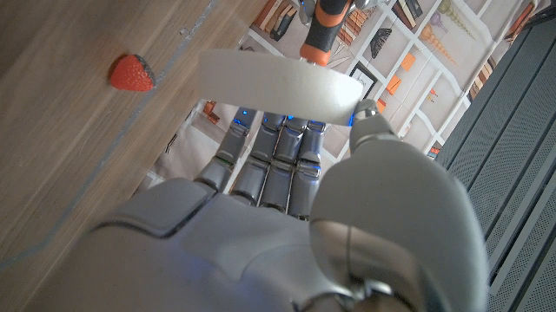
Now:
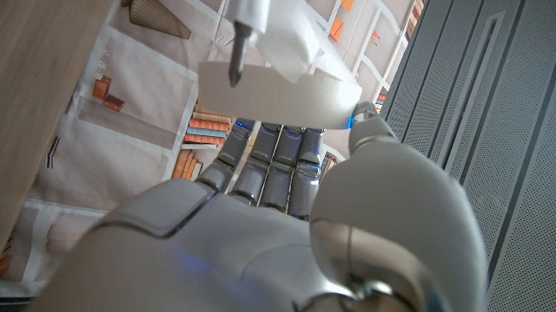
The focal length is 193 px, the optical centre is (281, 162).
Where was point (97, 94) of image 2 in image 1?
[206, 110]
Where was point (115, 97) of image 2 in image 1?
[215, 114]
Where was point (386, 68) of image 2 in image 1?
[442, 124]
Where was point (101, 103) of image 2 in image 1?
[206, 117]
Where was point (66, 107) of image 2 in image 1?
[186, 116]
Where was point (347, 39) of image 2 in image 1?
[402, 94]
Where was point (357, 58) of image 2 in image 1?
[411, 111]
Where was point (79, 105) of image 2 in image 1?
[193, 116]
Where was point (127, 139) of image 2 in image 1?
[214, 144]
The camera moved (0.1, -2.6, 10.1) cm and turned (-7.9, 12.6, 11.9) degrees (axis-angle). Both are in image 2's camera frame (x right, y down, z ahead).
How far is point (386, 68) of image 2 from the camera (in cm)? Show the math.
Match in image 1: (442, 124)
Lens distortion: small, but non-square pixels can throw off triangulation
Estimated depth ≈ 76.3 cm
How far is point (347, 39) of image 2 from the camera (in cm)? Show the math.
Match in image 1: (402, 94)
Lens distortion: small, but non-square pixels can throw off triangulation
Estimated depth ≈ 66.0 cm
